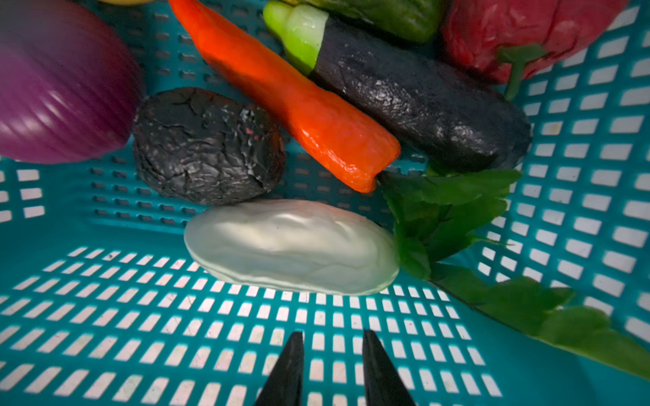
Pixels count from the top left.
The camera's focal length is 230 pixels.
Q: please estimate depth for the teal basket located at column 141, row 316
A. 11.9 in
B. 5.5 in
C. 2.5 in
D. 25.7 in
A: B. 5.5 in
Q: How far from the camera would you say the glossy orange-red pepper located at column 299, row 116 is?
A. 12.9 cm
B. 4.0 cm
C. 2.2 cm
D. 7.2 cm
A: A. 12.9 cm
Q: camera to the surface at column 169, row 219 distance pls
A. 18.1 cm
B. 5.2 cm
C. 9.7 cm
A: A. 18.1 cm
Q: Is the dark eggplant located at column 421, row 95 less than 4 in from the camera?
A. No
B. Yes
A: A. No
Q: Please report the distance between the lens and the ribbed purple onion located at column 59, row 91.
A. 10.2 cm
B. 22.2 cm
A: A. 10.2 cm
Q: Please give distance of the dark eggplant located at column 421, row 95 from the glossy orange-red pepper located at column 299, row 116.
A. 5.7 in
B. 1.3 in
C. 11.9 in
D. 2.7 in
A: D. 2.7 in
